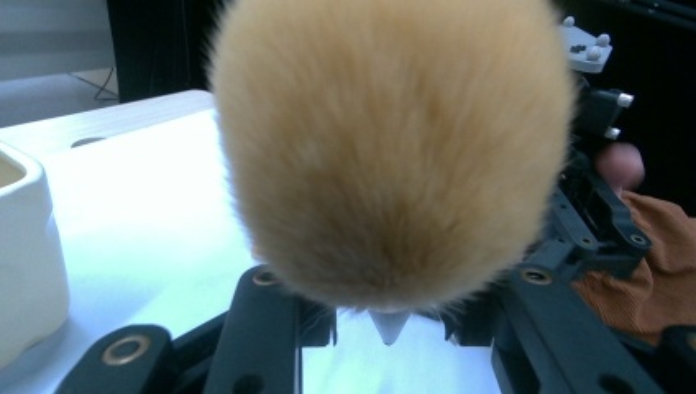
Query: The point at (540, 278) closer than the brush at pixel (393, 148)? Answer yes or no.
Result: No
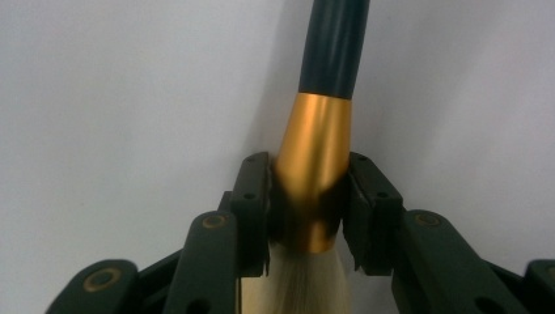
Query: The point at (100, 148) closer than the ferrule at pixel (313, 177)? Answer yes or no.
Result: No
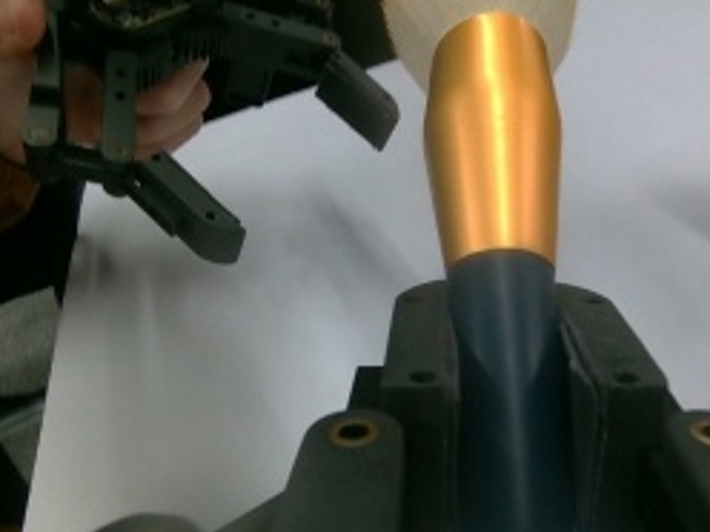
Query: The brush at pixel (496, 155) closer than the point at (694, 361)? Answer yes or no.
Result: Yes
